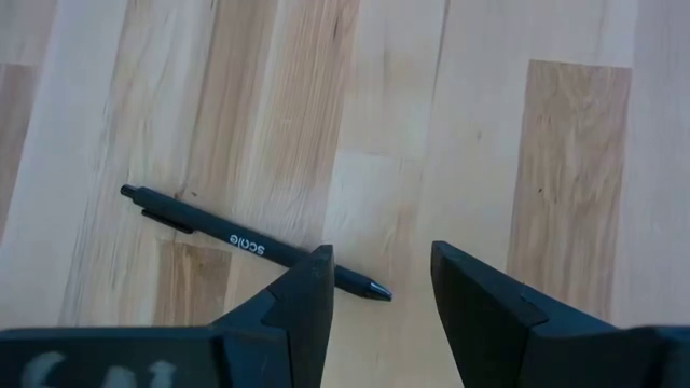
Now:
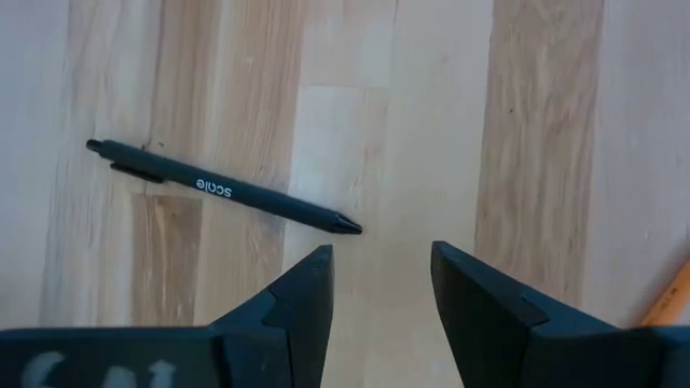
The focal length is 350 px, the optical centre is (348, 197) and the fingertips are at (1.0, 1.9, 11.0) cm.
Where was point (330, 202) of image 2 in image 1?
[361, 265]
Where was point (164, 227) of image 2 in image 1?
[190, 277]
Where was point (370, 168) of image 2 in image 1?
[402, 234]
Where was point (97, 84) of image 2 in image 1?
[136, 130]
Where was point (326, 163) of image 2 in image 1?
[359, 225]
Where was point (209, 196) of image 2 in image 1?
[239, 251]
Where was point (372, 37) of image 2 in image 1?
[411, 111]
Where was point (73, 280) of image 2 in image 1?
[91, 322]
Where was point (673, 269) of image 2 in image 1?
out of view
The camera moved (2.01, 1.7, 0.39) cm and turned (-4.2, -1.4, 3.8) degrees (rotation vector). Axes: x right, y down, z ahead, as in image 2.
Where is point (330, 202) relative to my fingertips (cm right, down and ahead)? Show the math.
Match in image 1: (361, 265)
Lens distortion: small
Corrected for the turn = (361, 265) rotated by (4.2, 1.4, -3.8) degrees = (373, 238)
Shift in x = 373 - 330 = 43 px
Pixels from centre = 373 - 348 = 25 px
Depth = (focal length * move right - pixels from centre * move ahead) / shift = (350 * 2.01 - 25 * 0.39) / 43 = (703.5 - 9.75) / 43 = 693.75 / 43 = 16.1 cm
Right of the camera = (x - centre x) * depth / focal length = (330 - 348) * 16.1 / 350 = -0.8 cm
Down from the camera = (y - centre y) * depth / focal length = (202 - 197) * 16.1 / 350 = 0.2 cm
Offset = (right, down, depth) - fingertips = (-0.8, 0.2, 16.1) - (1.0, 1.9, 11.0) = (-1.8, -1.7, 5.1) cm
Between the fingers? no
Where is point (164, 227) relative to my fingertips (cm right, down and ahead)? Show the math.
Match in image 1: (190, 277)
Lens distortion: small
Corrected for the turn = (190, 277) rotated by (4.2, 1.4, -3.8) degrees = (207, 259)
Shift in x = 207 - 164 = 43 px
Pixels from centre = 207 - 348 = -141 px
Depth = (focal length * move right - pixels from centre * move ahead) / shift = (350 * 2.01 - (-141) * 0.39) / 43 = (703.5 - (-54.99)) / 43 = 758.49 / 43 = 17.6 cm
Right of the camera = (x - centre x) * depth / focal length = (164 - 348) * 17.6 / 350 = -9.3 cm
Down from the camera = (y - centre y) * depth / focal length = (227 - 197) * 17.6 / 350 = 1.5 cm
Offset = (right, down, depth) - fingertips = (-9.3, 1.5, 17.6) - (1.0, 1.9, 11.0) = (-10.3, -0.4, 6.6) cm
Between the fingers? no
